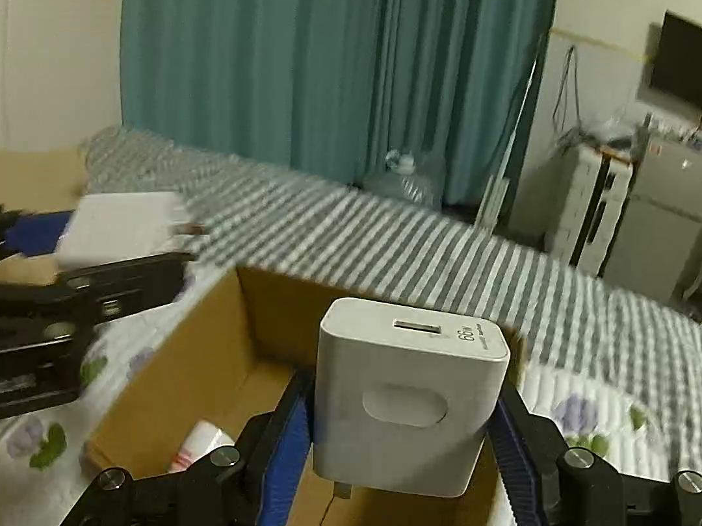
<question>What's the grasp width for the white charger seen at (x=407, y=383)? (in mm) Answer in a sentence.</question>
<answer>Side to side, the width of the white charger seen at (x=407, y=383) is about 46 mm.</answer>
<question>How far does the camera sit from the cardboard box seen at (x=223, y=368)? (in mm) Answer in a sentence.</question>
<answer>The image puts the cardboard box seen at (x=223, y=368) at a depth of 302 mm.</answer>
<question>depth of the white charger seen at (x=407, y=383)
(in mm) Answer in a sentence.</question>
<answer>Looking through the camera, the white charger seen at (x=407, y=383) is about 97 mm away.</answer>
